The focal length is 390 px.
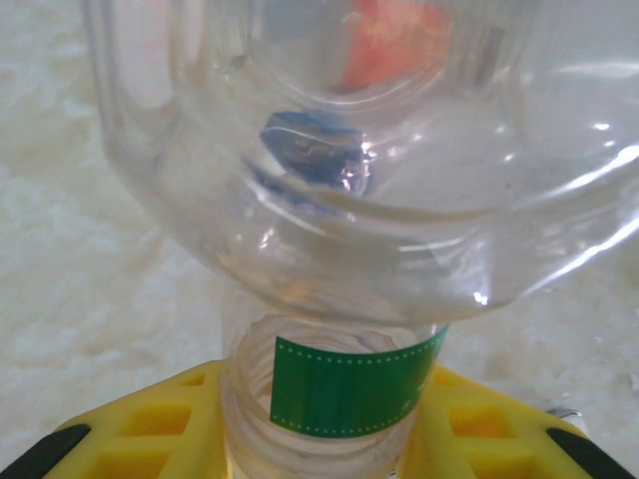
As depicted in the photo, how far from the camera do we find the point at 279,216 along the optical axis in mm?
299

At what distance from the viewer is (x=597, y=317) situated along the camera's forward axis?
0.32 meters

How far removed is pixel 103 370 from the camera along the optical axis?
0.26 metres

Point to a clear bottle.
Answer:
[380,190]

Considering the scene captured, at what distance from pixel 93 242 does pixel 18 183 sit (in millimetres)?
73

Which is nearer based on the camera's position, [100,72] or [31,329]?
[31,329]

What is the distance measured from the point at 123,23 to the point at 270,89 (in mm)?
133

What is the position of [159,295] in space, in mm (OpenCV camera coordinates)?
(-110, 38, 280)

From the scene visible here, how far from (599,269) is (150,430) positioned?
0.38 meters

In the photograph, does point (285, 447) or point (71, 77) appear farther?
point (71, 77)

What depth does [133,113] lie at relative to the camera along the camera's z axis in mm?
318

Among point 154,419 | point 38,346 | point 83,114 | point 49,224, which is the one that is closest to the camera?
point 154,419

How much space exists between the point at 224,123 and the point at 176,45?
0.08 metres

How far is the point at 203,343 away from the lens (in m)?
0.28

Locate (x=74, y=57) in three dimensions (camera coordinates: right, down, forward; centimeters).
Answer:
(-19.5, -15.2, 31.8)

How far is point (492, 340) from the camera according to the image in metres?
0.30

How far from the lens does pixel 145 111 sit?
32.1cm

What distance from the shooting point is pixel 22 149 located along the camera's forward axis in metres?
0.29
